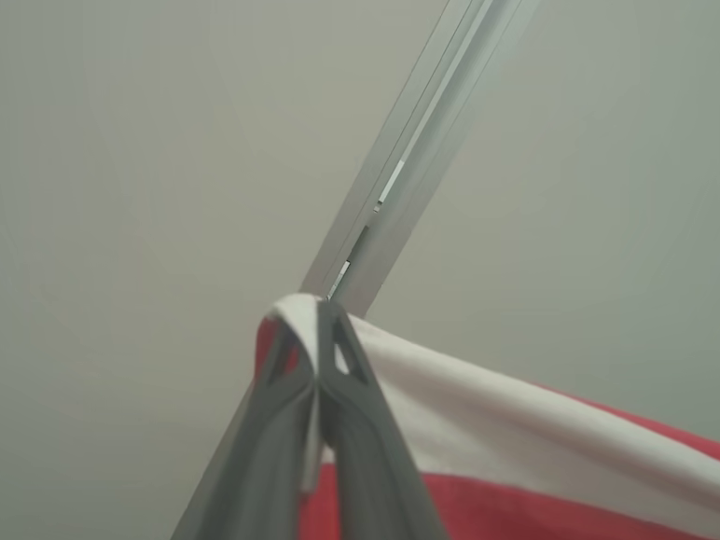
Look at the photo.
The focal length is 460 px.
**Question:** How far into the scene is the point at (590, 200), counting from the camera? I need it in mm. Roughly is fine.
**Answer:** approximately 511 mm

**Question:** does the point at (70, 364) sit closer to the lens than the point at (459, 278) does
**Answer:** yes

**Question:** Next, the distance between the point at (590, 200) and the point at (598, 386). I need it in mm. Roughly is fine.
**Answer:** approximately 238 mm

**Question:** Where along the depth axis is the point at (598, 386), counting from the camera? I need it in mm. Roughly is fine.
**Answer:** approximately 598 mm

**Question:** Is it the point at (659, 400) or the point at (162, 146) that's farther from the camera?
**Answer:** the point at (659, 400)

**Question:** 860 mm: is the point at (242, 179) farther than that from the camera?
**Answer:** no

